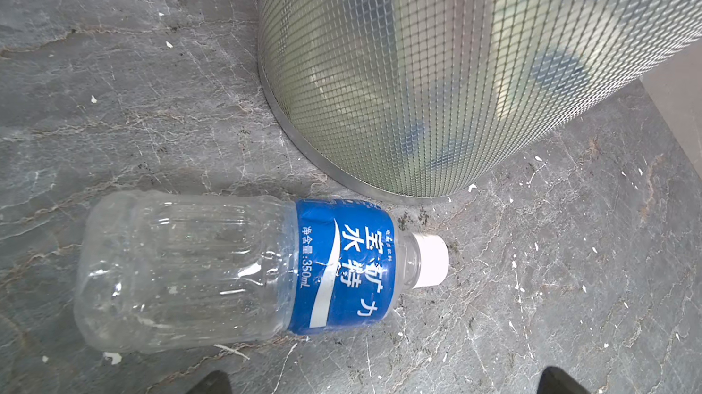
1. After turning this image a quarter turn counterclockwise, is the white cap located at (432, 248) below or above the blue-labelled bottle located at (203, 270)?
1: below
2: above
2: above
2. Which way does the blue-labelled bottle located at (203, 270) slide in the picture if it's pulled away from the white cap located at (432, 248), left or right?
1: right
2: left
2: left
